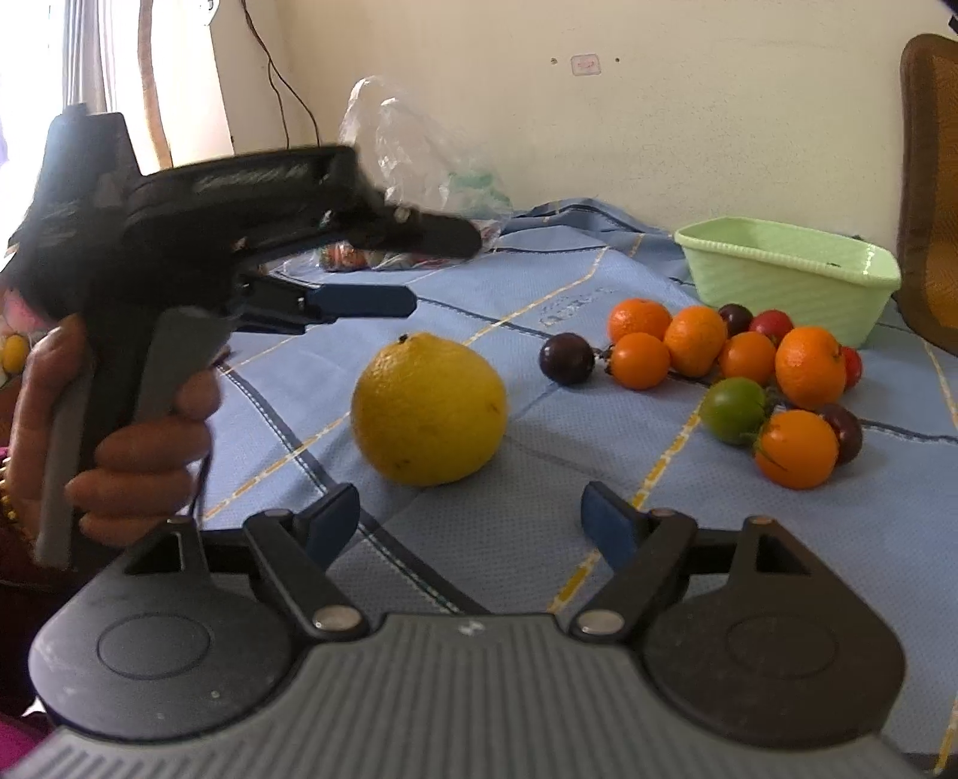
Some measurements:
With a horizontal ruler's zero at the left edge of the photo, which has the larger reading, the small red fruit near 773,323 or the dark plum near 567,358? the small red fruit
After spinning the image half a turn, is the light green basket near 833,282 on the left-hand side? yes
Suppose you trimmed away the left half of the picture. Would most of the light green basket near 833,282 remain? yes
